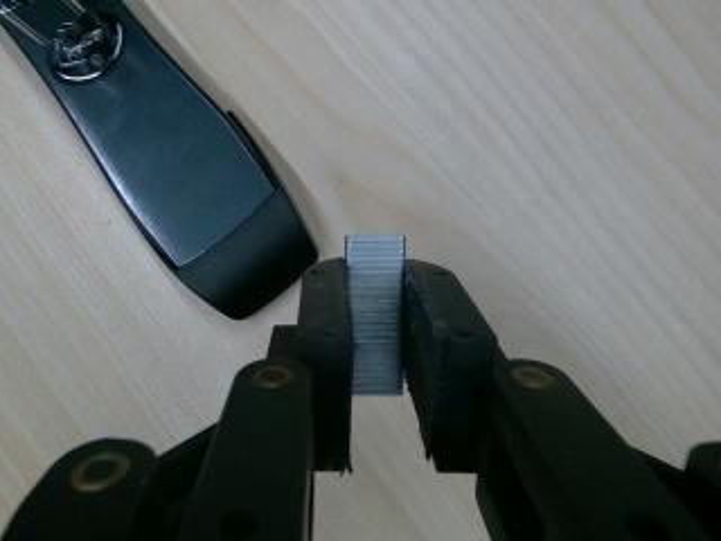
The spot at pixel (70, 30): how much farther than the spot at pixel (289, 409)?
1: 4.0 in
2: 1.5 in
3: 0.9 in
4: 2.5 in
1: 4.0 in
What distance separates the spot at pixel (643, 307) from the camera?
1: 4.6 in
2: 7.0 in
2: 7.0 in
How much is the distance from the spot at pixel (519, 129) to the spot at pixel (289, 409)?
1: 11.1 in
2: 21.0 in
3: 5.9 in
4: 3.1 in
3: 5.9 in
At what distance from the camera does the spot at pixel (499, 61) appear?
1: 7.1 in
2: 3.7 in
1: 7.1 in
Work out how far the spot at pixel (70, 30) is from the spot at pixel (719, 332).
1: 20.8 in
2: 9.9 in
2: 9.9 in
